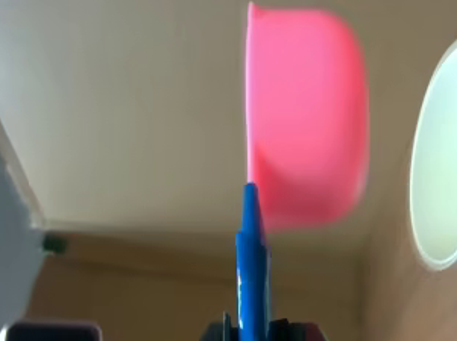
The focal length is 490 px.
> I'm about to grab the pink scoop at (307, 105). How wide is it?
Roughly 0.033 m.
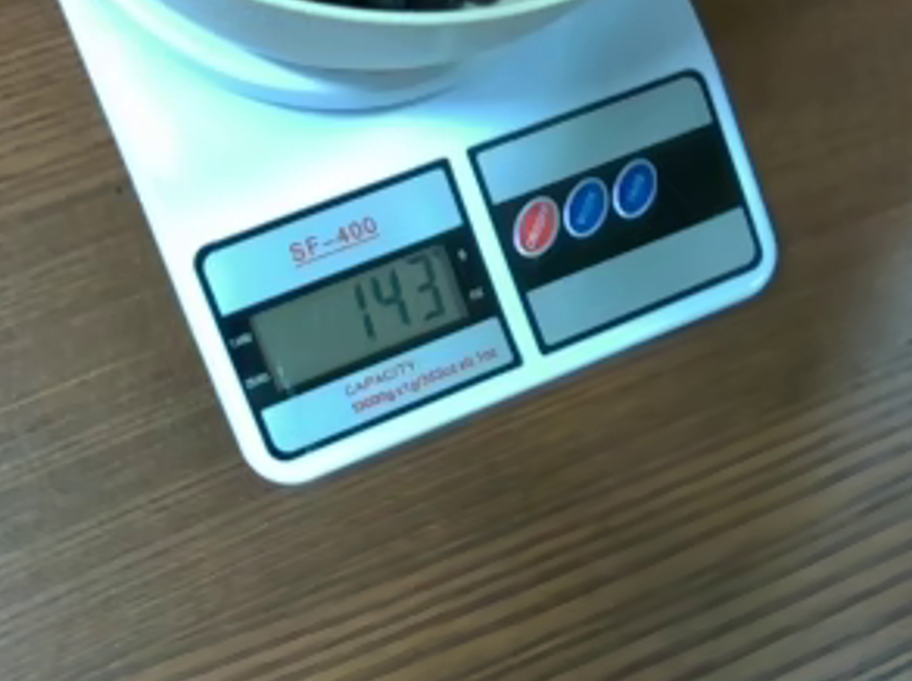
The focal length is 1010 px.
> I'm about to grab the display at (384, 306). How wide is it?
Roughly 0.020 m.
